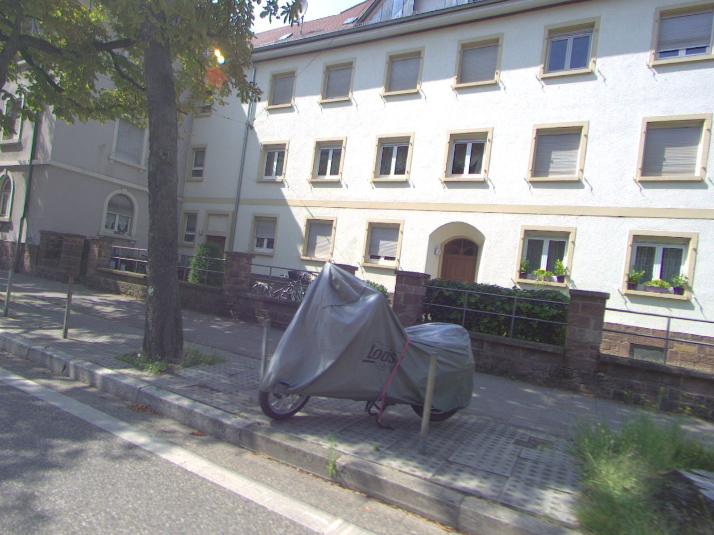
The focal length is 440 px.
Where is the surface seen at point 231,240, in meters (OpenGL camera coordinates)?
(-5.49, 1.15, -19.05)

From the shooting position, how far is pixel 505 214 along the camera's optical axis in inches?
546

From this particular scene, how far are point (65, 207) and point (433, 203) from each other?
1356 centimetres

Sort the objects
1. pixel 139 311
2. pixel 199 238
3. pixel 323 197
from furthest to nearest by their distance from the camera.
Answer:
pixel 199 238
pixel 323 197
pixel 139 311

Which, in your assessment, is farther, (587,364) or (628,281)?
(628,281)

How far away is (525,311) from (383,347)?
494 centimetres

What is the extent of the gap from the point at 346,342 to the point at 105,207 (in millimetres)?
16998

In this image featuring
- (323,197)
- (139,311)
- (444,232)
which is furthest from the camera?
(323,197)

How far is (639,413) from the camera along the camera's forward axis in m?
6.28

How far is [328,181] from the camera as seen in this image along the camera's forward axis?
667 inches

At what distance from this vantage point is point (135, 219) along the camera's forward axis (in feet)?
61.0

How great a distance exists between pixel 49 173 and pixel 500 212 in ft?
51.6

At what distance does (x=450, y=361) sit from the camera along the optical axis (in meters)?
4.38

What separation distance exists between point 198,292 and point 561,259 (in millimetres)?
10501

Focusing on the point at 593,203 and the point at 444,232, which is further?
the point at 444,232

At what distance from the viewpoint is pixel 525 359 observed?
7.61 meters

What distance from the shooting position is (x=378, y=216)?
15.9m

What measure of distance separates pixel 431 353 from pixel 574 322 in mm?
4150

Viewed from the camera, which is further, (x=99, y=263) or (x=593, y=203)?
(x=99, y=263)

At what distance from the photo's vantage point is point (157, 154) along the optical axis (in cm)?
585

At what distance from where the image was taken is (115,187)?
17753 millimetres

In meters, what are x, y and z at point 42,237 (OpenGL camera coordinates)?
(-11.31, 1.03, -15.30)

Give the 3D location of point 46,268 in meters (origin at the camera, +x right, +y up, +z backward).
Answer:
(-10.95, -0.04, -14.98)
